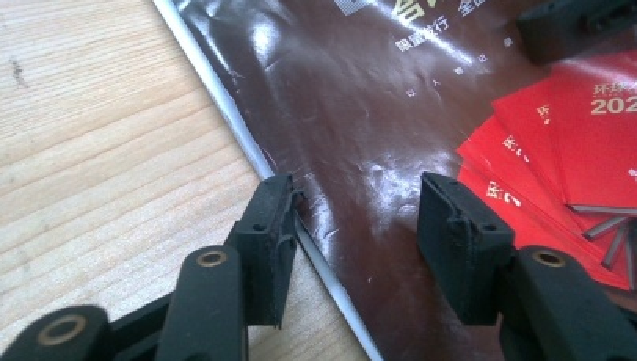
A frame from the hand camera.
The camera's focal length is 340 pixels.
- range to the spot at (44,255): 10 centimetres
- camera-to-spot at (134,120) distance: 13 centimetres
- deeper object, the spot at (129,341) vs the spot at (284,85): the spot at (284,85)
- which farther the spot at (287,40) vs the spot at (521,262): the spot at (287,40)
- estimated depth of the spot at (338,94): 13 centimetres
